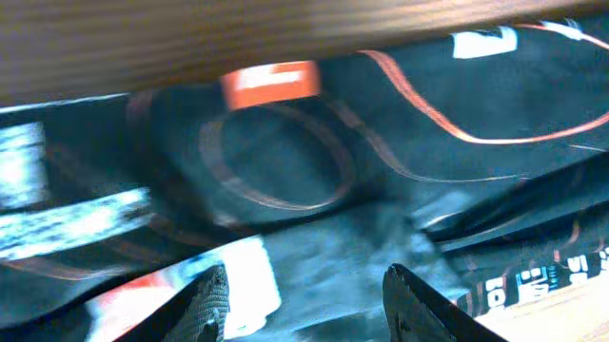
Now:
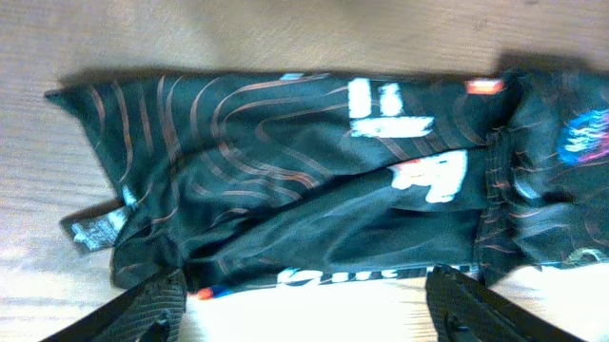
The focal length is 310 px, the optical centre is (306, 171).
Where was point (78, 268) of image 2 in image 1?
out of view
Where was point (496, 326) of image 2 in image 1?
on the gripper
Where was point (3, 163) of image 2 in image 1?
out of view
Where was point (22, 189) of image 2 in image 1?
out of view
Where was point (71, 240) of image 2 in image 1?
out of view
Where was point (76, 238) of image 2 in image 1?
out of view
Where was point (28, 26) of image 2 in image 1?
out of view
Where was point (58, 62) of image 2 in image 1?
out of view
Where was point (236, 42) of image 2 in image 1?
out of view
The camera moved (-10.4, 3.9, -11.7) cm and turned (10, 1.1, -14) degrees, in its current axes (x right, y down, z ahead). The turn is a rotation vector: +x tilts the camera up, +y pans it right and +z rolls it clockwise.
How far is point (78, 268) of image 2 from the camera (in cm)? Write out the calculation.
In image 1: out of view, so can't triangulate
Depth ≈ 22.0 cm
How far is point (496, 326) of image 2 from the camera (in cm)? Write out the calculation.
In image 1: it moves with the camera, so can't triangulate
Depth ≈ 6.2 cm
